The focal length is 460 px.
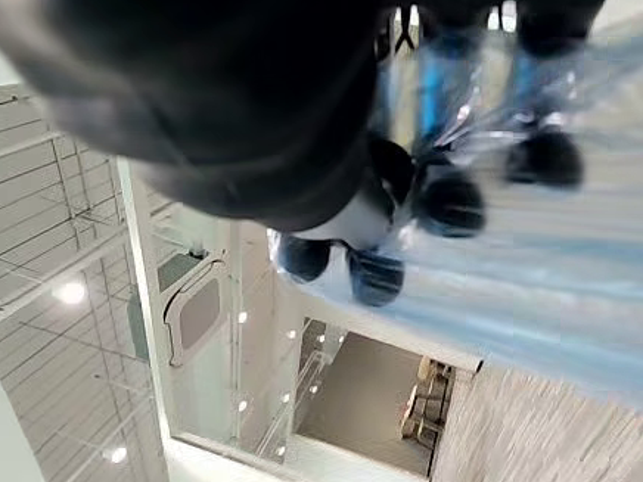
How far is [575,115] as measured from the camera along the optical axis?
0.109 m

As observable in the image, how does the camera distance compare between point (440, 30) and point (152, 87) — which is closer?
point (152, 87)

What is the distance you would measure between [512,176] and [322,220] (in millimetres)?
58

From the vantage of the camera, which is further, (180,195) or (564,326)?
(564,326)

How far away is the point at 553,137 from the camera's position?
0.355 feet

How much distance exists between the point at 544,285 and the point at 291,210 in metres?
0.077

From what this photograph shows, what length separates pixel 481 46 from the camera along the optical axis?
10.4cm

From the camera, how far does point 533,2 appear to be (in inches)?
2.36

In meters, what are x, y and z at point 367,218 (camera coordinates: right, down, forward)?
(0.009, -0.004, 0.085)

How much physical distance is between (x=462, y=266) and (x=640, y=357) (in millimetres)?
51

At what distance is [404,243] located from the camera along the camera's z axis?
11.4 cm

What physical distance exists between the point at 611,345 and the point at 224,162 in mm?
108

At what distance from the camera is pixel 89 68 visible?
1.88 inches

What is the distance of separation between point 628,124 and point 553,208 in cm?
2.6

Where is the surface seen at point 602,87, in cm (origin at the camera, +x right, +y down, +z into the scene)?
(6.7, -3.7, 10.8)

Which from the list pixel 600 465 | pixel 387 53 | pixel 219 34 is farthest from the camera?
pixel 600 465

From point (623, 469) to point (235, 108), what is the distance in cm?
189.4

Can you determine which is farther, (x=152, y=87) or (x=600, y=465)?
(x=600, y=465)

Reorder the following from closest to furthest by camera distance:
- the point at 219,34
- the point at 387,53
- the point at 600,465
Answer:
1. the point at 219,34
2. the point at 387,53
3. the point at 600,465

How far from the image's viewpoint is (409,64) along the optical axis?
10.7 centimetres

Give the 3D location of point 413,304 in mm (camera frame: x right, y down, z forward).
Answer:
(24, 17, 120)

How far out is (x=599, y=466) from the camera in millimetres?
1605

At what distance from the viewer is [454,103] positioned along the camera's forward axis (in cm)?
10.8
